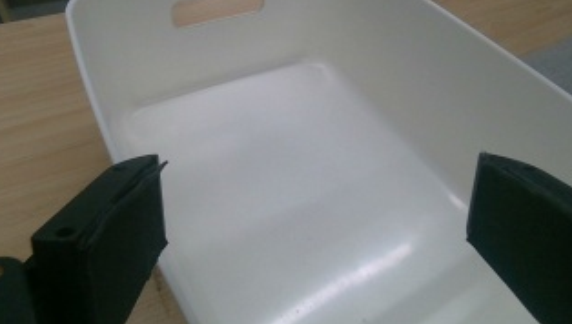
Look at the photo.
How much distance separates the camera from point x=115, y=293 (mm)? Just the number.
72
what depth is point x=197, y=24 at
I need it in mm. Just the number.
270
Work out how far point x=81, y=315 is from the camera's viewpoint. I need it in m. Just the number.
0.066
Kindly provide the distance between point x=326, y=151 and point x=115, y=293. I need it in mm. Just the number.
222
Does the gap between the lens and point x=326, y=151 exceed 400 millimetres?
no
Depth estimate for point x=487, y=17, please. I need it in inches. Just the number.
17.2
